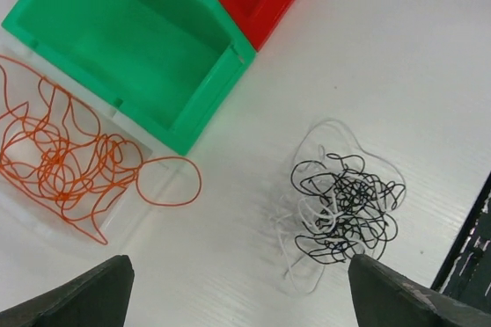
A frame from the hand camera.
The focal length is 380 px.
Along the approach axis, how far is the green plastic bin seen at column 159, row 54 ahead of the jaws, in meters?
0.29 m
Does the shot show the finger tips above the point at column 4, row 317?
yep
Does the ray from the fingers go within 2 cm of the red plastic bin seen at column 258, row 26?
nope
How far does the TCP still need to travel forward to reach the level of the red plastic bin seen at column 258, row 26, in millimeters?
268 mm
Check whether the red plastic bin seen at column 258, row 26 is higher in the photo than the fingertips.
yep
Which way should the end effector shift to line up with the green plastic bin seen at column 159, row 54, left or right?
left
